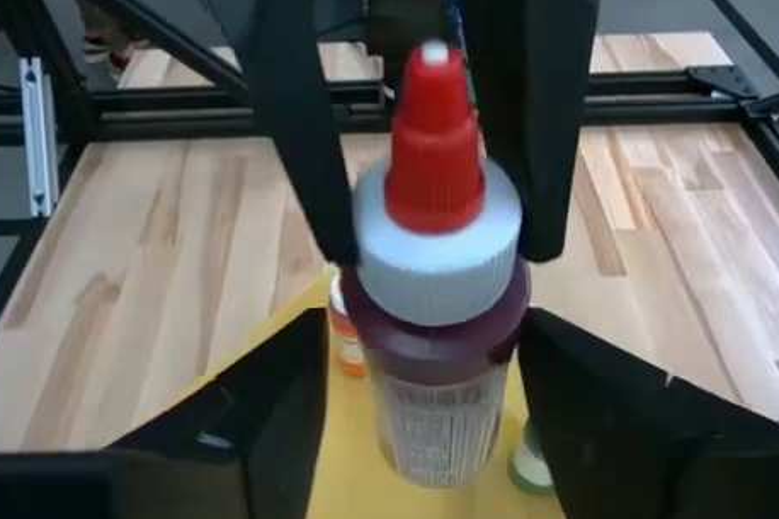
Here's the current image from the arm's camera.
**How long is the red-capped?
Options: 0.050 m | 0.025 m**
0.025 m

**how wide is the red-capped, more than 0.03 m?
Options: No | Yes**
No

